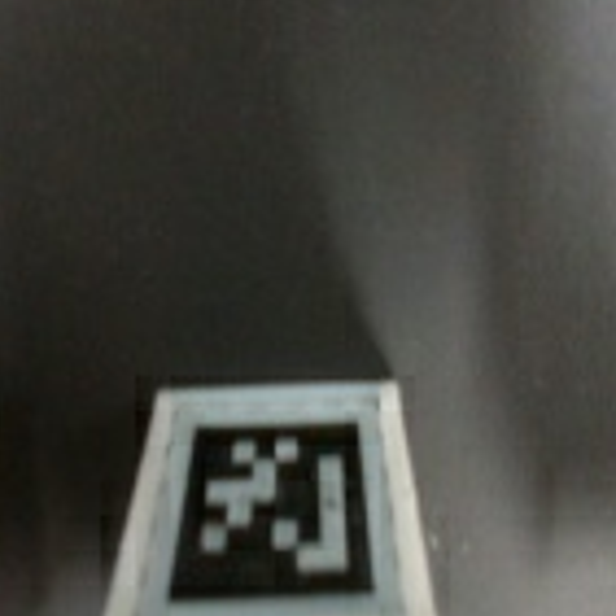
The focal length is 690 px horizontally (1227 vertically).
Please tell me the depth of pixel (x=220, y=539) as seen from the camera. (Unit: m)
0.071

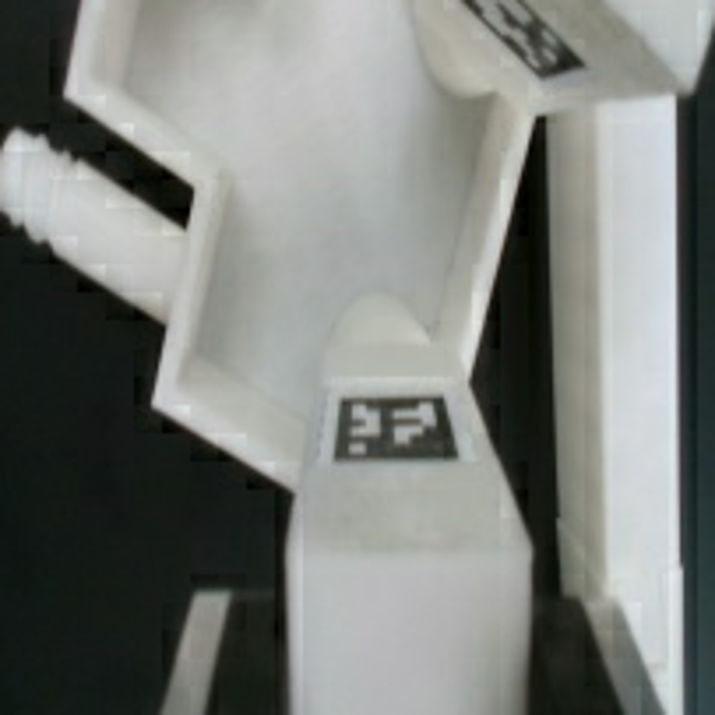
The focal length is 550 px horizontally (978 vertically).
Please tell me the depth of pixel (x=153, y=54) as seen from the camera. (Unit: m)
0.150

